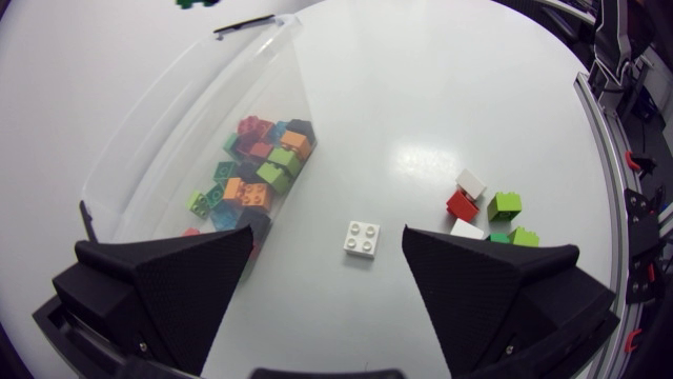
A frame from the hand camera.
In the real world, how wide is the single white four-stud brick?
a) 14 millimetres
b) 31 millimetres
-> b
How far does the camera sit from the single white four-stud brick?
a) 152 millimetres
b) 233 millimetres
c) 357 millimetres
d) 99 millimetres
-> b
